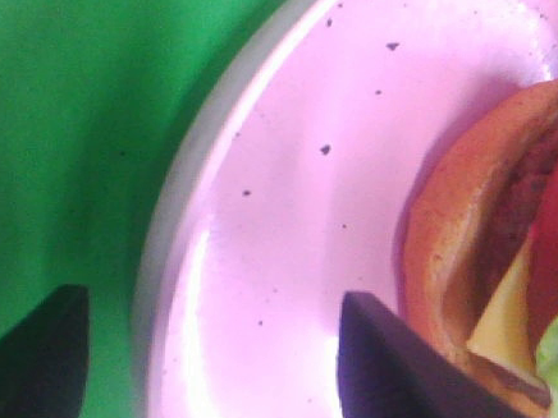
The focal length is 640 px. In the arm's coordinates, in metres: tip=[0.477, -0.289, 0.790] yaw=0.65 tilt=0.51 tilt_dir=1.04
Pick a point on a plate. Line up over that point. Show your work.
Plate: pixel (324, 205)
Where the gripper would land: (166, 290)
Gap right in the image ≈ 0.044 m
Gap up in the image ≈ 0.015 m
Image right, in the arm's axes = (cos(yaw), sin(yaw)) = (cos(0.65), sin(0.65)) = (0.796, 0.605)
Image up, in the arm's axes = (-sin(yaw), cos(yaw)) = (-0.605, 0.796)
Move = gap right × image right + gap up × image up = 0.044 × (0.796, 0.605) + 0.015 × (-0.605, 0.796) = (0.026, 0.039) m
New position = tip + move = (0.477, -0.289) + (0.026, 0.039) = (0.503, -0.250) m
Length of the move = √(0.026² + 0.039²) = 0.047 m
Already lined up (within 0.02 m)? 0.047 ≥ 0.02, so no
